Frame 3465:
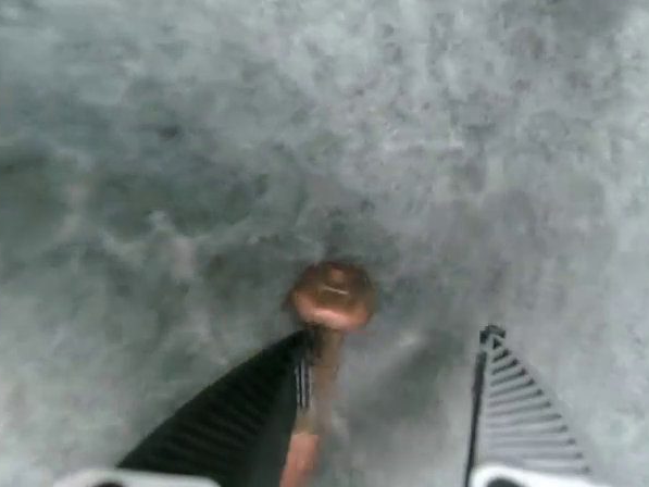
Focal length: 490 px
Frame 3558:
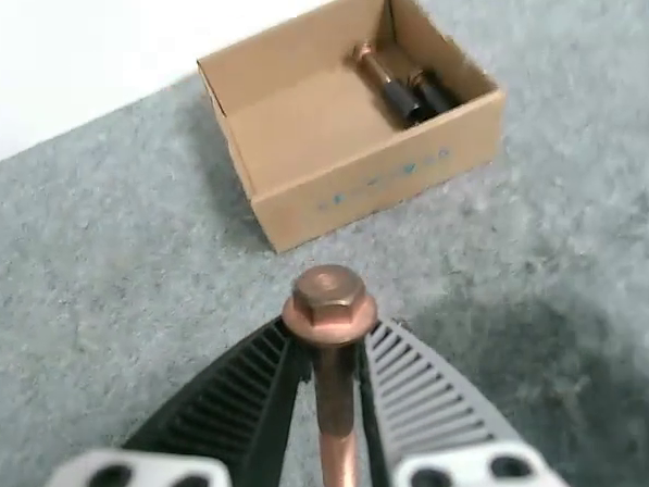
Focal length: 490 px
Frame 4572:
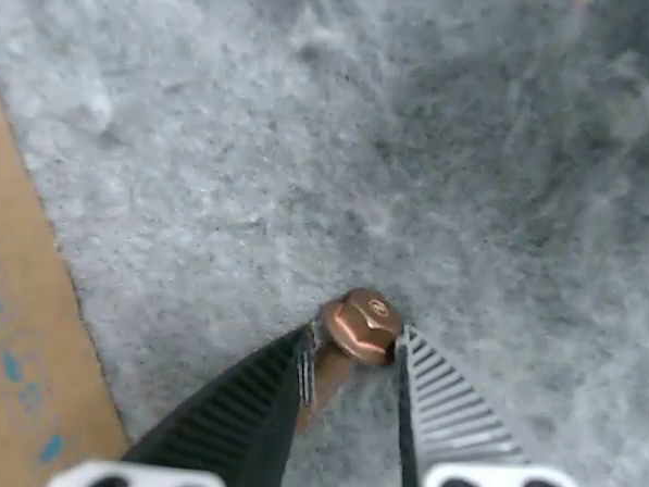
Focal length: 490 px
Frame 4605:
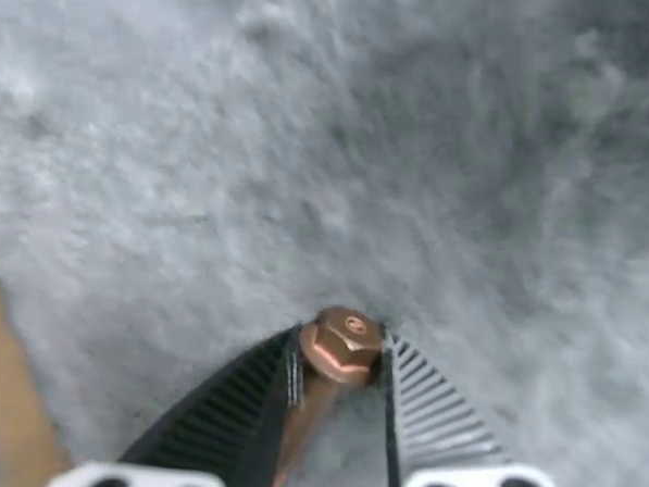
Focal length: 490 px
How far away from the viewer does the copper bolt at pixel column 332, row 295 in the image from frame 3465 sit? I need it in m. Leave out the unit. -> 0.115
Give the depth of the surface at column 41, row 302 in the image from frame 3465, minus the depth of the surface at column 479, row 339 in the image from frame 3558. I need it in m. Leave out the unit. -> -0.132
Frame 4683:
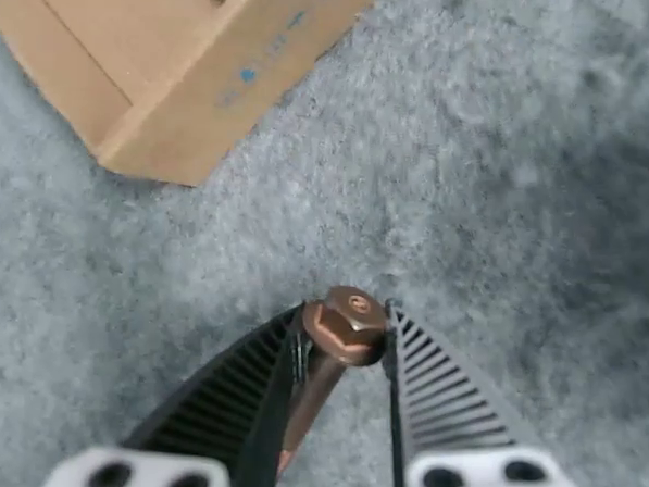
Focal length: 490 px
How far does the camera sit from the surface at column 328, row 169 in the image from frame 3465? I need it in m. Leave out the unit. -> 0.112
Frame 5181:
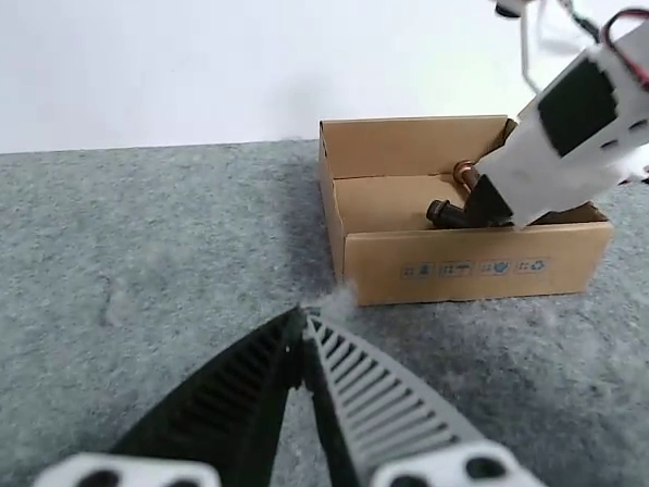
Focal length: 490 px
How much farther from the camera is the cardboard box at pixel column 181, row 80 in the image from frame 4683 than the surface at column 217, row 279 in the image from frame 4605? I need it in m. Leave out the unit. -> 0.021
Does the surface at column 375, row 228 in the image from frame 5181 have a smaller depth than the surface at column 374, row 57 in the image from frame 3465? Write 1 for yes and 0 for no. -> 0
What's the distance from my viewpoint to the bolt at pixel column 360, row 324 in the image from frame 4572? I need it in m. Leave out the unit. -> 0.113
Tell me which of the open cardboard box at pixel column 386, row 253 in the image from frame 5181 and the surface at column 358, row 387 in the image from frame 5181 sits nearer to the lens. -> surface at column 358, row 387 in the image from frame 5181
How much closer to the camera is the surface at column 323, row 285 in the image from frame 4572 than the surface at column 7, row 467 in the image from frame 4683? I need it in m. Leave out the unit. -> 0.097
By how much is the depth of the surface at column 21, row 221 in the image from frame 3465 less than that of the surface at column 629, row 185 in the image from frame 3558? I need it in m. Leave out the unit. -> 0.169
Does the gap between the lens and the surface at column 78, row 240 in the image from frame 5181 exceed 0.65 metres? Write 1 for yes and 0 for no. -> 0
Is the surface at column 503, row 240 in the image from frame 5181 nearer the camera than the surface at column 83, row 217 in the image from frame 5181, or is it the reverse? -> surface at column 503, row 240 in the image from frame 5181
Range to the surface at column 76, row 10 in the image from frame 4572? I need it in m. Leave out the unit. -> 0.102
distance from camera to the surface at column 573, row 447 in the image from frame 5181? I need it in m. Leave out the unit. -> 0.219
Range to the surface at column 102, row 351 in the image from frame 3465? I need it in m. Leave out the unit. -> 0.123
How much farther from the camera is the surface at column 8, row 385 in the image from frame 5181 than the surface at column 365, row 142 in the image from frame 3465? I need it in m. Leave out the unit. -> 0.138
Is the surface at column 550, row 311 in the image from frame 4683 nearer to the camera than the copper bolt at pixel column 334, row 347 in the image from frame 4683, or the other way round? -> copper bolt at pixel column 334, row 347 in the image from frame 4683
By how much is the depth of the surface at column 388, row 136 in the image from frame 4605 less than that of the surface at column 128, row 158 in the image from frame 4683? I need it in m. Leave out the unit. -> 0.046
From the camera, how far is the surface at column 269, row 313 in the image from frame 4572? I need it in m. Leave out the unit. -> 0.128
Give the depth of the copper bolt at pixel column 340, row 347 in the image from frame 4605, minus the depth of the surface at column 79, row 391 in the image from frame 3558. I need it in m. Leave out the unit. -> -0.172
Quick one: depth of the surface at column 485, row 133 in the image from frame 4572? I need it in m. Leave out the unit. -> 0.106
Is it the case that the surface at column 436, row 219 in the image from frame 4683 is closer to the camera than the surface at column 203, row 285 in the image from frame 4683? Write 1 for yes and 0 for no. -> 1
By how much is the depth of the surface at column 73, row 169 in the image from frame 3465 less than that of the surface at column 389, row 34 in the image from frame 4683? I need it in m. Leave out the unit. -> 0.065
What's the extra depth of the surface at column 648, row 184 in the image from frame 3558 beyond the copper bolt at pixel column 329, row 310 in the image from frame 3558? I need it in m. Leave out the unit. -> 0.159
